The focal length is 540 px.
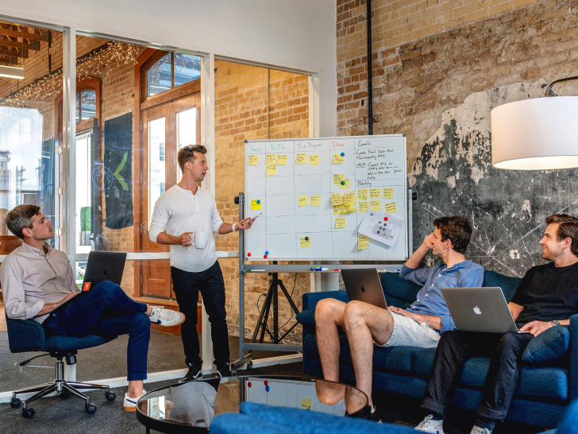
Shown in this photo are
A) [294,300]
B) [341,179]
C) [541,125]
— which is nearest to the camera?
[541,125]

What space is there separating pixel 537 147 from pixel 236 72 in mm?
3111

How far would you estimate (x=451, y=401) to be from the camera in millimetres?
2840

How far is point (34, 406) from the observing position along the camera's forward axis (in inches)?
135

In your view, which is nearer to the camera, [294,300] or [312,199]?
[312,199]

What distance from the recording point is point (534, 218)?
3.70 metres

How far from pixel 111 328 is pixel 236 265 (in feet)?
6.12

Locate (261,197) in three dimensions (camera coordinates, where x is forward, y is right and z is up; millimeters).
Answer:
(4406, -224, 159)

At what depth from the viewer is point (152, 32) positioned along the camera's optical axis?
166 inches

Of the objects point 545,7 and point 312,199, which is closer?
point 545,7

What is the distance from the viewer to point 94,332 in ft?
11.0

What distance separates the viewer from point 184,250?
3.96 m

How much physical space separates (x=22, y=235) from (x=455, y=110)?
3.23 metres

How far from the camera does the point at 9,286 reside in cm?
315

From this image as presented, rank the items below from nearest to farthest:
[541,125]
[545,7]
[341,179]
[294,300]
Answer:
1. [541,125]
2. [545,7]
3. [341,179]
4. [294,300]

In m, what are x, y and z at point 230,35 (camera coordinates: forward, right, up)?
(4.64, -0.50, 1.56)

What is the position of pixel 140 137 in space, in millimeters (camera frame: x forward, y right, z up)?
(4273, -1176, 628)

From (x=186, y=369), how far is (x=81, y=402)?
948 mm

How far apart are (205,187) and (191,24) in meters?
1.35

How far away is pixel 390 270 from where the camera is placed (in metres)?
4.27

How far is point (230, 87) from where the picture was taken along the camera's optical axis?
505 centimetres

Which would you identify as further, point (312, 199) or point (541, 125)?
point (312, 199)

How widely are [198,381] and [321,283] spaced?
261 cm
